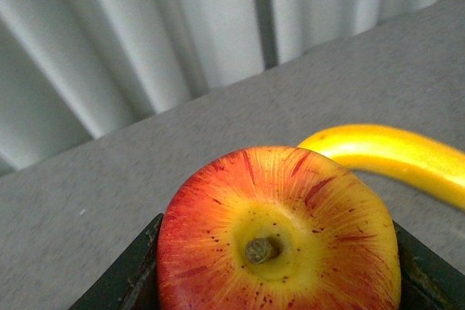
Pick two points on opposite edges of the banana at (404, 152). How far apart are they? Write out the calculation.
Physical size: about 4.2 cm
Edge pixels: (395, 179), (413, 132)
Size in the image = sqrt((413 - 395)^2 + (179 - 132)^2) = 50 px
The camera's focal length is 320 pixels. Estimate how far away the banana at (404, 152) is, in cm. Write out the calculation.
Depth = focal length * physical size / size in the image = 320 * 4.2 / 50 = 26.9 cm
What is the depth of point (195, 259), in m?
0.074
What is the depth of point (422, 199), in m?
0.270
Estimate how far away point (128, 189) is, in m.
0.339
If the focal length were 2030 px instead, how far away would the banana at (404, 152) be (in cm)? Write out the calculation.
Depth = focal length * physical size / size in the image = 2030 * 4.2 / 50 = 170.5 cm
